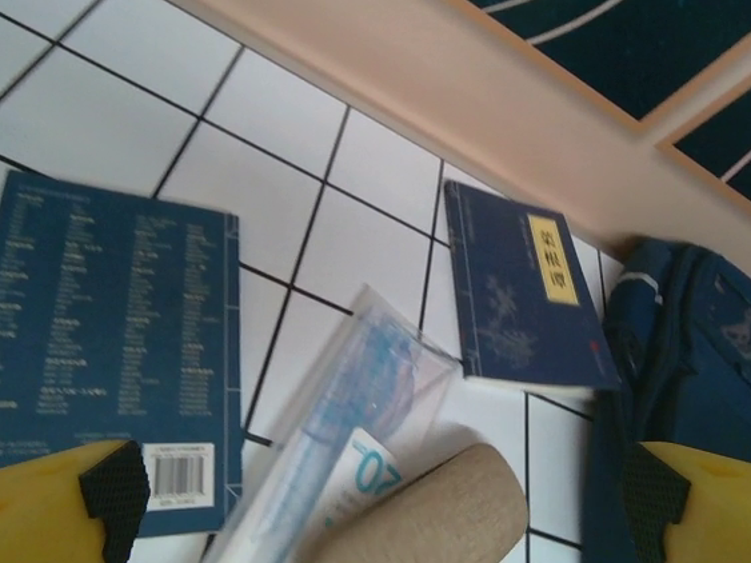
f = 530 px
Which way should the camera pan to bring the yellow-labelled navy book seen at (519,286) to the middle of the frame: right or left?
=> right
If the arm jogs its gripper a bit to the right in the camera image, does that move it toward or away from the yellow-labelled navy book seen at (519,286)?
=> toward
